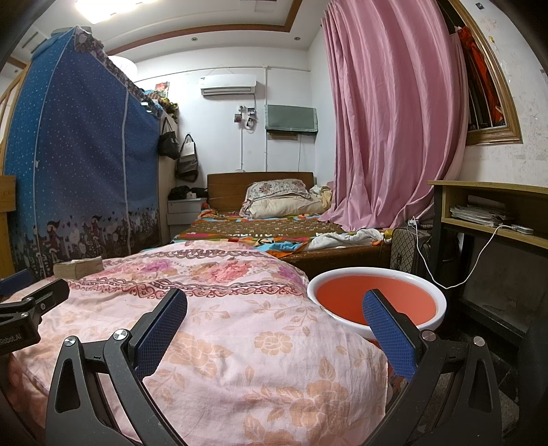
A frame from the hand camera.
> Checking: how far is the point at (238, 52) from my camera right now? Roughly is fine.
The depth is 238 centimetres.
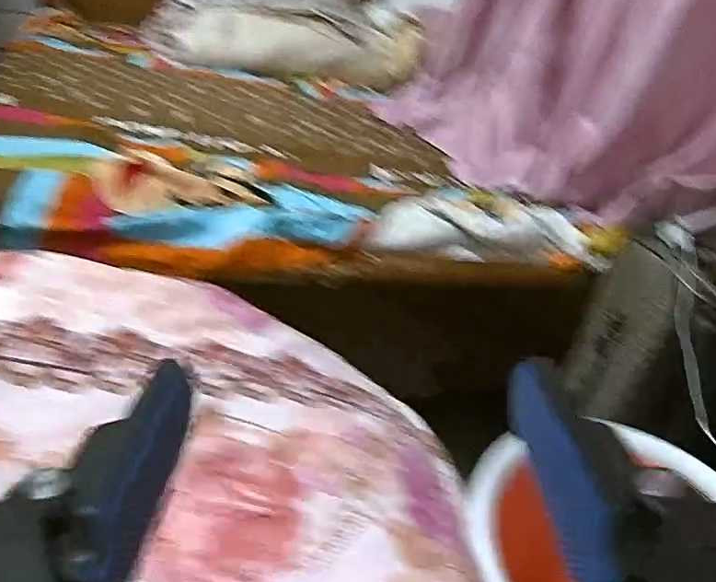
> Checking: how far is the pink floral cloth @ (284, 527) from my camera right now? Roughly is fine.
The depth is 22 centimetres.
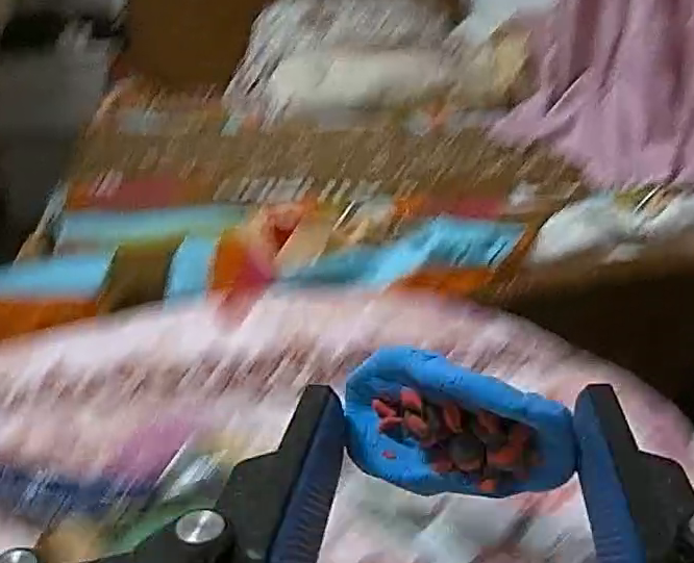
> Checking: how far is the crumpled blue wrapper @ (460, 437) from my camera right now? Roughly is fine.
The depth is 11 centimetres.
